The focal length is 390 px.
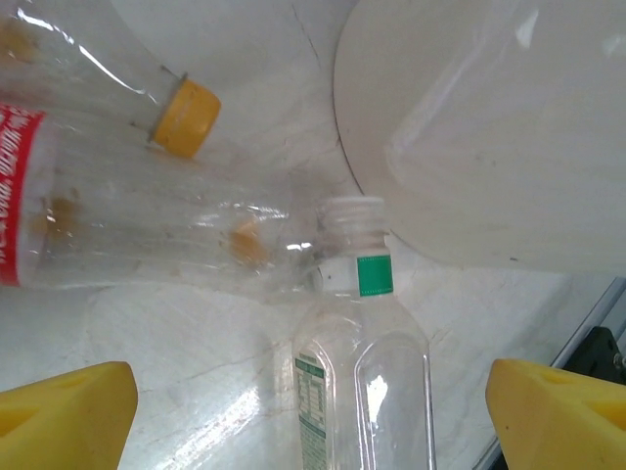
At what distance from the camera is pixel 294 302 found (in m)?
0.209

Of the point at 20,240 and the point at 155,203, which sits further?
the point at 155,203

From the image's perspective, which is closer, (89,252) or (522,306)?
(89,252)

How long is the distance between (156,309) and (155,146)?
0.075 meters

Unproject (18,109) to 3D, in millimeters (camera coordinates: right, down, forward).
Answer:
(-93, -41, 122)

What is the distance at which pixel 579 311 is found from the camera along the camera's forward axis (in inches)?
13.47

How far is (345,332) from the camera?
18.0 centimetres

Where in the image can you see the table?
(196, 344)

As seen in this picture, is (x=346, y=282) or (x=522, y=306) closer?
(x=346, y=282)

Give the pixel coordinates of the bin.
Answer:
(469, 127)

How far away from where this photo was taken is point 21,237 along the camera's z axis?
113mm

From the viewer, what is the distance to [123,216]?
13.8 centimetres

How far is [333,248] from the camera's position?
0.183m

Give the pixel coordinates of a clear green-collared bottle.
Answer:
[362, 382]

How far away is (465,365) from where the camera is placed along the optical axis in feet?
0.884

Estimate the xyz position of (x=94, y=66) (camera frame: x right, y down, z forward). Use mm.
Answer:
(-86, -69, 154)

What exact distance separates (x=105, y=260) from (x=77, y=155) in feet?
0.131

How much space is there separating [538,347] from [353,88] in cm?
25.5

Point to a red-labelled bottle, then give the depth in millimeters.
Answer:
(127, 229), 141 millimeters

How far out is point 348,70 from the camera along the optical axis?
226 millimetres

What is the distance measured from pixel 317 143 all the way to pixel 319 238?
2.82 inches
